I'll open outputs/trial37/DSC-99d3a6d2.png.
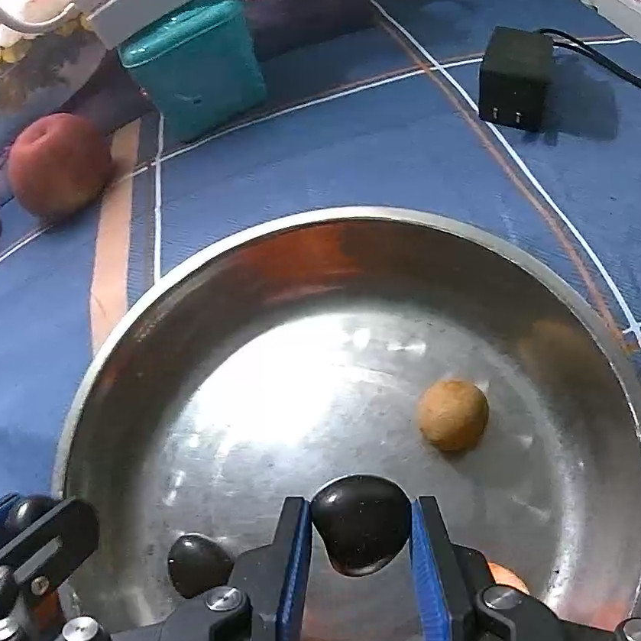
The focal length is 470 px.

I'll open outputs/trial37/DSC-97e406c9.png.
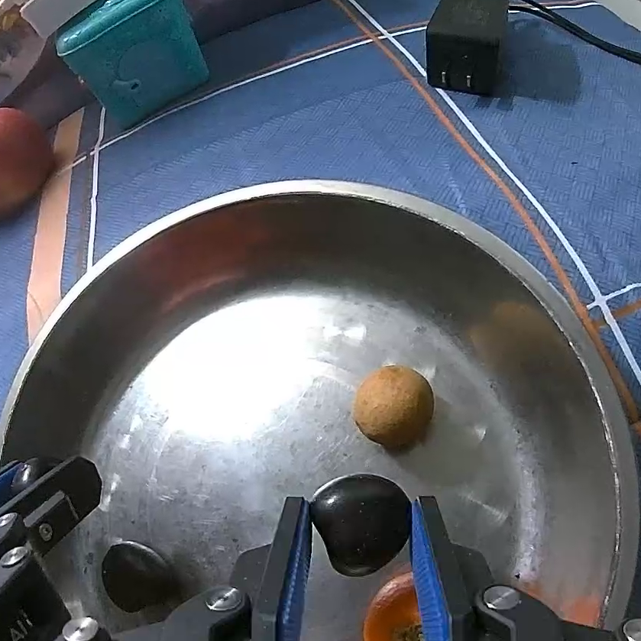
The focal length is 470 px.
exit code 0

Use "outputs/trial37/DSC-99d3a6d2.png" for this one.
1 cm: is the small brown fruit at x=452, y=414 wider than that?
Yes.
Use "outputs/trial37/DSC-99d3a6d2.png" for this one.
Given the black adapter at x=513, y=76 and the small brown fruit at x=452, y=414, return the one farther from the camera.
Between the black adapter at x=513, y=76 and the small brown fruit at x=452, y=414, the greater distance from the camera belongs to the black adapter.
